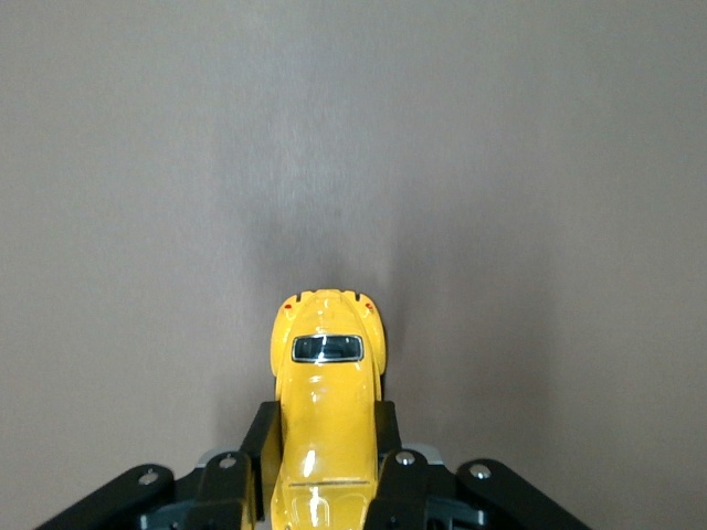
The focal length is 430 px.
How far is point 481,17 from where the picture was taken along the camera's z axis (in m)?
0.189

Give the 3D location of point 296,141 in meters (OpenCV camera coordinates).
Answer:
(-0.026, -0.055, 0.189)

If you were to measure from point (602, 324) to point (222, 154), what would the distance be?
185 millimetres

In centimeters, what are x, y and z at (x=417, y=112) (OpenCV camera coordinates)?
(2.7, -6.9, 18.9)

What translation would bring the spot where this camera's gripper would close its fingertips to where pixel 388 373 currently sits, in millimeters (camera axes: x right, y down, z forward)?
(25, -12, 26)

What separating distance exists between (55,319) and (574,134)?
24.7 centimetres

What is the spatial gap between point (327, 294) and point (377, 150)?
0.226ft

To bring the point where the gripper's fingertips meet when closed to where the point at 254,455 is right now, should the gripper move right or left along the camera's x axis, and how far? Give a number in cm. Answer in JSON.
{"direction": "left", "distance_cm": 1.9}

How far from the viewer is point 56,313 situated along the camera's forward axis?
7.51 inches

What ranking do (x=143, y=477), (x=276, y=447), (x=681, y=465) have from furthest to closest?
(x=681, y=465)
(x=276, y=447)
(x=143, y=477)

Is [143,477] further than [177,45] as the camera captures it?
No

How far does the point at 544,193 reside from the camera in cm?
18.9

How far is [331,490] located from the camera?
14.6 centimetres

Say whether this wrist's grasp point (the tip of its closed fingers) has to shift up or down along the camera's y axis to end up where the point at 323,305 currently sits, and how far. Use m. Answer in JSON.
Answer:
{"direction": "up", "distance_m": 0.045}

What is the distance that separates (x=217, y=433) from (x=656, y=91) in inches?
9.80

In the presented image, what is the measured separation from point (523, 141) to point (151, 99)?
0.167 meters

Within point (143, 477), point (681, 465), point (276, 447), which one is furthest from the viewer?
point (681, 465)

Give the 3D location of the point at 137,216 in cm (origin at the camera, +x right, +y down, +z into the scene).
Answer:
(-9.8, -2.2, 19.0)

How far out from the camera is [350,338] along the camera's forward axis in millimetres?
159

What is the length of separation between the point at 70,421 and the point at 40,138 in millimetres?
128

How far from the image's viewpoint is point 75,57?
0.190 meters

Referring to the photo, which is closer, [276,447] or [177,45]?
[276,447]

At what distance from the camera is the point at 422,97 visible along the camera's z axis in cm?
18.9

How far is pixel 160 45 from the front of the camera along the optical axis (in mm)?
190

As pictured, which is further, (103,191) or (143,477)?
(103,191)

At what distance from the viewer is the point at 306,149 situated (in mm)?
189

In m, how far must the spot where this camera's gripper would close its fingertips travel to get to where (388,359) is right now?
0.041
